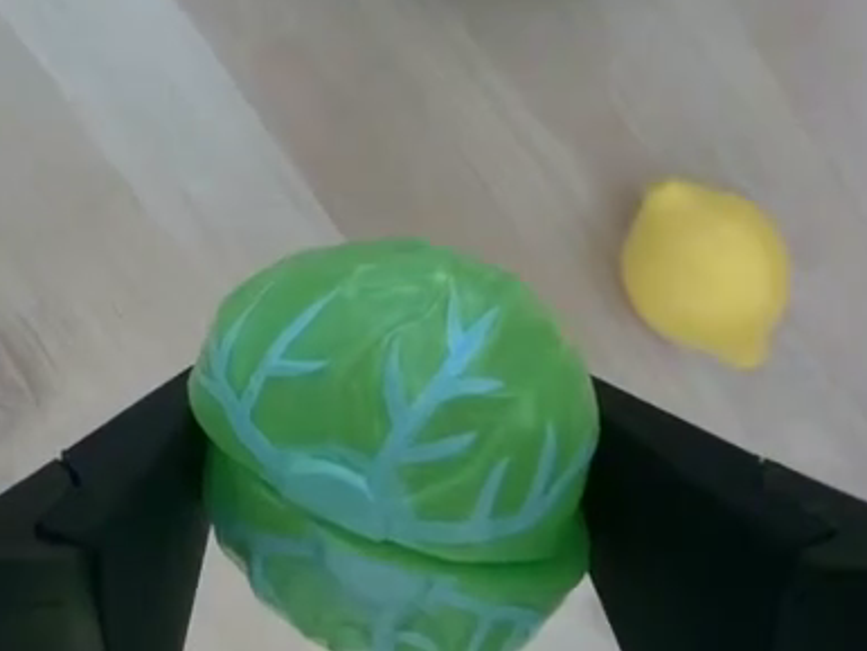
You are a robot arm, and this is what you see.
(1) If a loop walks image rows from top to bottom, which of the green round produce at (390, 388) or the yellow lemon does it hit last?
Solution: the green round produce
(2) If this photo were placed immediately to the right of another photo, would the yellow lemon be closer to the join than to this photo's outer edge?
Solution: no
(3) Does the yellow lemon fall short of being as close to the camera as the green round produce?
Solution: yes
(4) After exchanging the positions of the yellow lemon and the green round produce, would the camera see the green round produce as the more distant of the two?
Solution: yes
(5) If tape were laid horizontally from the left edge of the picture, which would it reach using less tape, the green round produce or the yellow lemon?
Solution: the green round produce
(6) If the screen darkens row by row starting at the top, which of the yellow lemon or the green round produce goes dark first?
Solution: the yellow lemon
